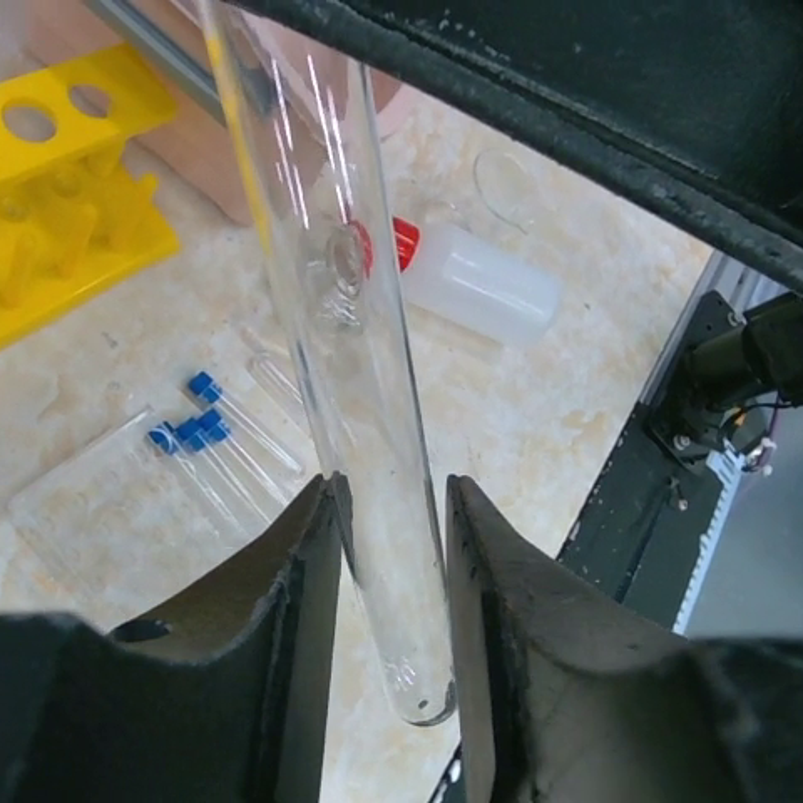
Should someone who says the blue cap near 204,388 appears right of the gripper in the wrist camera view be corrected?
yes
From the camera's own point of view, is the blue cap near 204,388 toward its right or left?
left
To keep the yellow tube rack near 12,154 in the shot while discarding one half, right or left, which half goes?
right
